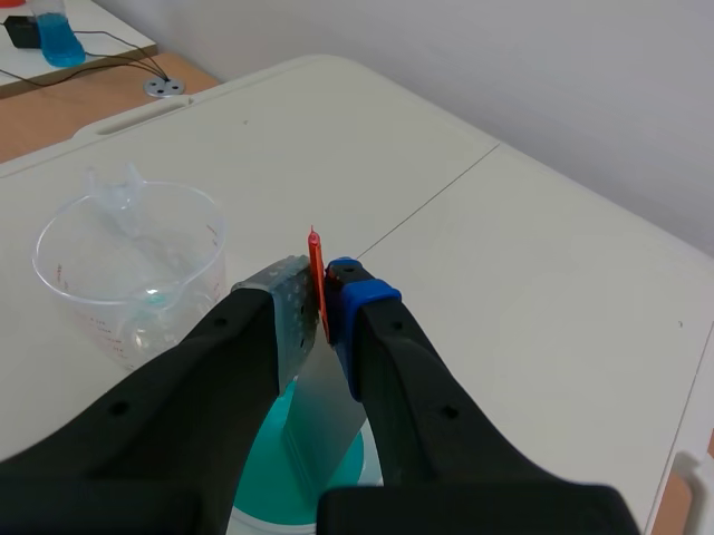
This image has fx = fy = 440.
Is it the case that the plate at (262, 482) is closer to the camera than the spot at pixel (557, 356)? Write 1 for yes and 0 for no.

1

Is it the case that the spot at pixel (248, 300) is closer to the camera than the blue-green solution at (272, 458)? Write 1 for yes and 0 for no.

1

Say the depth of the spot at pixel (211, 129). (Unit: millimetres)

approx. 441 millimetres

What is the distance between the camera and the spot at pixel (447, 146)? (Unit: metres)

approx. 0.492 metres

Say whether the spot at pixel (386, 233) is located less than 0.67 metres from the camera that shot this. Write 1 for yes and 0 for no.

1

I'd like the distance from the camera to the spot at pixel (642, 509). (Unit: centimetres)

approx. 27.2 centimetres

